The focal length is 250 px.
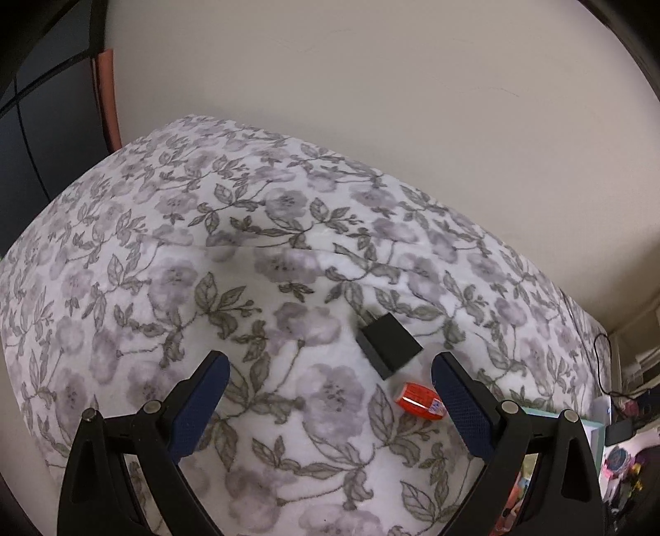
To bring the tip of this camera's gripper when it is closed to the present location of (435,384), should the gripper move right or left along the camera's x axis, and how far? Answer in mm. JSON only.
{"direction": "right", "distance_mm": 52}

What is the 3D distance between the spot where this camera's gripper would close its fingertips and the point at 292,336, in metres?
0.115

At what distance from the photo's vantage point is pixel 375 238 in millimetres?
330

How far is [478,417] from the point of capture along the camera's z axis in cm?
6.7

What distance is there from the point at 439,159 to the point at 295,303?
35.5cm

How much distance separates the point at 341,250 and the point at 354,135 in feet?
0.902

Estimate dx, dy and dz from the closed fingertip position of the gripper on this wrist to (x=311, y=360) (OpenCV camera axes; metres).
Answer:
(-0.016, 0.037, 0.098)

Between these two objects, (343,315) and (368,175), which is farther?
(368,175)

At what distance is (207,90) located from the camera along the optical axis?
19.07 inches

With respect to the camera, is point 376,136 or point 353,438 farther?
point 376,136

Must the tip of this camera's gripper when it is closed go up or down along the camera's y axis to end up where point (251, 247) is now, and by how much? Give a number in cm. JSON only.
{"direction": "up", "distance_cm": 7.6}

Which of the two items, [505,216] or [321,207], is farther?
[505,216]

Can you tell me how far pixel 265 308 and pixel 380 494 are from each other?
0.703 feet

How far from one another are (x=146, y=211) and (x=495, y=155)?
57.0 cm

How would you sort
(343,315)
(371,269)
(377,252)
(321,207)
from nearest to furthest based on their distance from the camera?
1. (343,315)
2. (371,269)
3. (377,252)
4. (321,207)

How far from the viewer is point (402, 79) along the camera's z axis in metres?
0.314

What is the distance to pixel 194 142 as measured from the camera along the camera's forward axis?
42.8 cm

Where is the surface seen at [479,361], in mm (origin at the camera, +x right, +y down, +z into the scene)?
(176, 91, 249)

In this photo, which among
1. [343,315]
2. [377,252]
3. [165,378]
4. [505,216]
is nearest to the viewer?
[165,378]

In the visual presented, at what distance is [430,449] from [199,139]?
2.168 ft

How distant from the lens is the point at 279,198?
1.148 ft

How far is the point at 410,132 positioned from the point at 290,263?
323mm

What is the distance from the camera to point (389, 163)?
0.433 m

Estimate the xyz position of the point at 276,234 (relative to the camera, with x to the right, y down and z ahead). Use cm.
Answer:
(-6.5, -6.1, 30.9)

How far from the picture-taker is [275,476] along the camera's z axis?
0.536ft

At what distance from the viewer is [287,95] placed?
1.391ft

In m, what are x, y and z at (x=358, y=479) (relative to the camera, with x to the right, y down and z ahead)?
(0.025, 0.170, 0.171)
